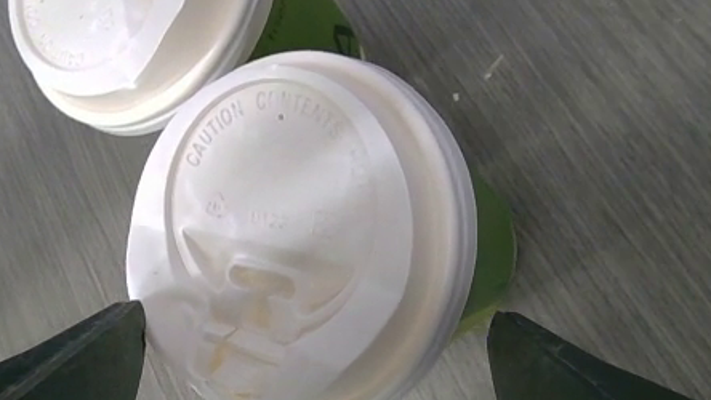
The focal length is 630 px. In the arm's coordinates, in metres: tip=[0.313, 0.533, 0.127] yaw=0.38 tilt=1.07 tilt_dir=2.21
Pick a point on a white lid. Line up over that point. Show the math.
White lid: at (271, 239)
Going straight down, the gripper lands at: (314, 326)
Gap right in the picture ~ 0.001 m
Gap up in the picture ~ 0.018 m
Picture right, in the arm's axes = (cos(yaw), sin(yaw)) = (cos(0.38), sin(0.38)) = (0.929, 0.371)
Picture up, in the arm's axes = (-sin(yaw), cos(yaw)) = (-0.371, 0.929)
Move = gap right * picture right + gap up * picture up = 0.001 * (0.929, 0.371) + 0.018 * (-0.371, 0.929) = (-0.006, 0.017) m
New position = tip + move = (0.313, 0.533) + (-0.006, 0.017) = (0.307, 0.550) m
Distance to move = sqrt((-0.006)**2 + 0.017**2) = 0.018 m
Lined up before the move (within 0.02 m)? 0.018 < 0.02, so yes
